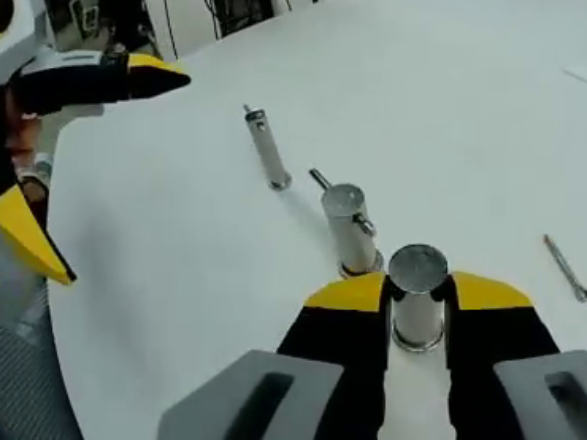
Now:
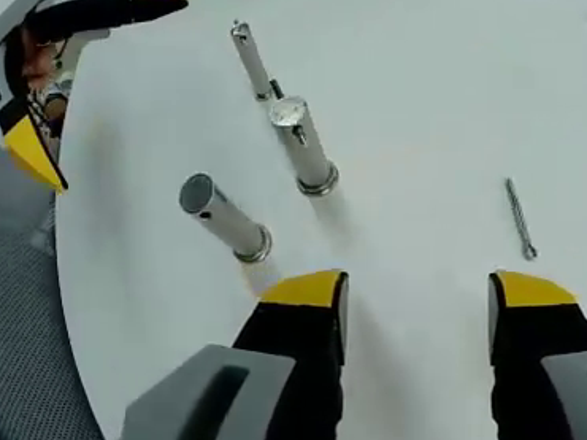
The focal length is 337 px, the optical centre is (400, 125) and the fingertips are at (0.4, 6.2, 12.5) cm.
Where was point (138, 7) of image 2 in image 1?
[137, 81]
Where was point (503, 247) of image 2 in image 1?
[554, 294]
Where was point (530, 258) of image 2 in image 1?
[584, 299]
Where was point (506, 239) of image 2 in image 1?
[557, 287]
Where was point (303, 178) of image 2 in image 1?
[349, 265]
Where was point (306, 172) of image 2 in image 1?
[354, 259]
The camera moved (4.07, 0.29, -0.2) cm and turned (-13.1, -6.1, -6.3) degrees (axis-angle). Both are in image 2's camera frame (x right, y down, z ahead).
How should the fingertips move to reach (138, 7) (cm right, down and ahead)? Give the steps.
Match in image 1: (137, 81)
Lens distortion: too large to triangulate
Depth by eye ~ 17.4 cm
Right of the camera ~ -18.7 cm
Down from the camera ~ -8.5 cm
Offset = (right, down, depth) - fingertips = (-18.7, -8.5, 17.4) - (0.4, 6.2, 12.5) = (-19.1, -14.7, 4.9) cm
Between the fingers? no
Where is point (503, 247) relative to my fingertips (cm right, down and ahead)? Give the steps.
Match in image 1: (554, 294)
Lens distortion: too large to triangulate
Depth by eye ~ 17.2 cm
Right of the camera ~ 5.7 cm
Down from the camera ~ 6.7 cm
Offset = (right, down, depth) - fingertips = (5.7, 6.7, 17.2) - (0.4, 6.2, 12.5) = (5.3, 0.5, 4.7) cm
Between the fingers? no
